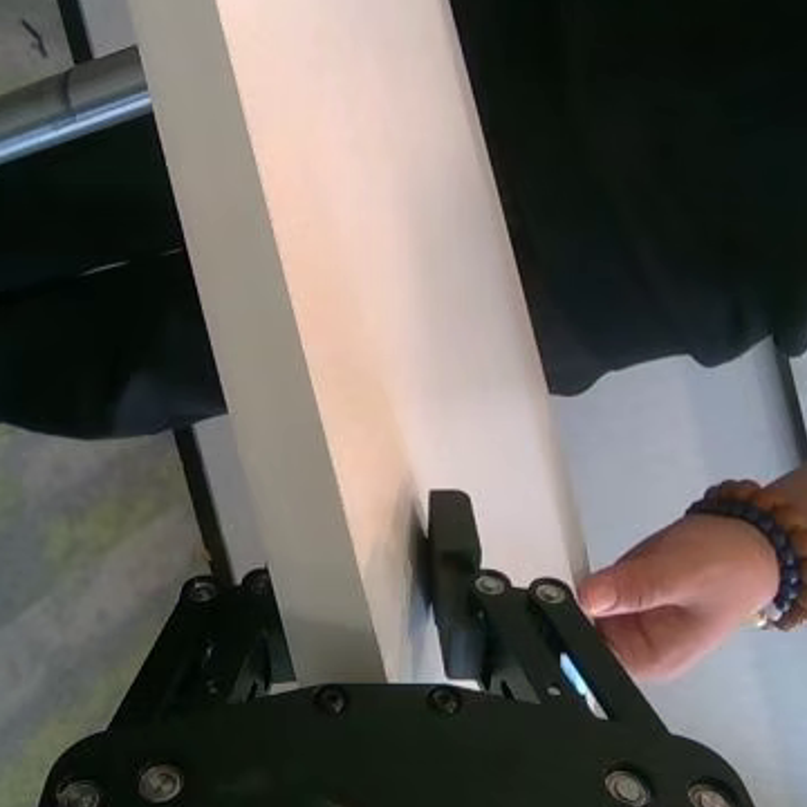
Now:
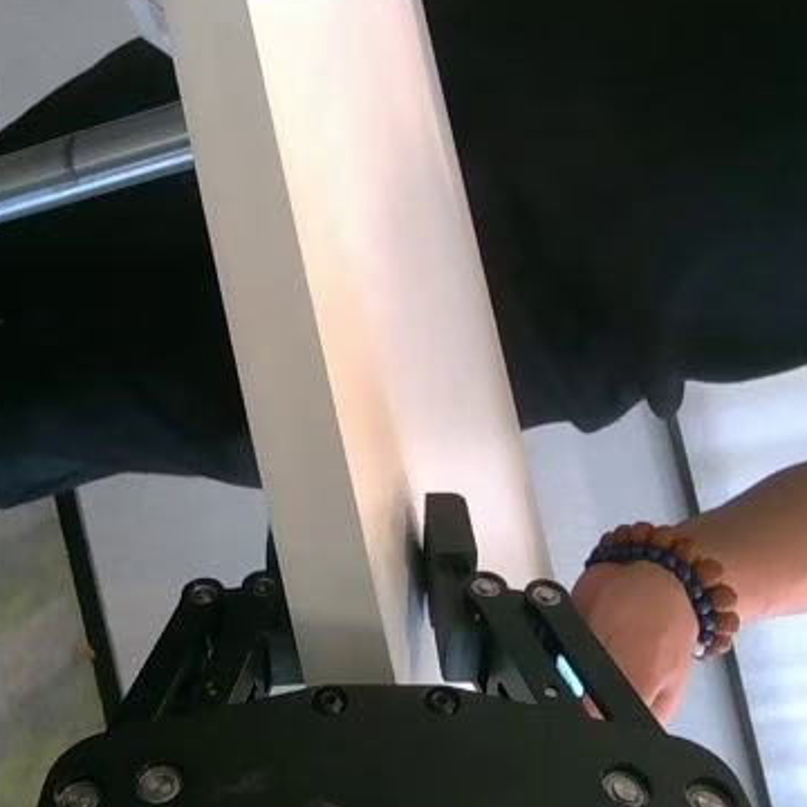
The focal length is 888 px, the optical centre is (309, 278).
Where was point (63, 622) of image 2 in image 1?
[181, 527]
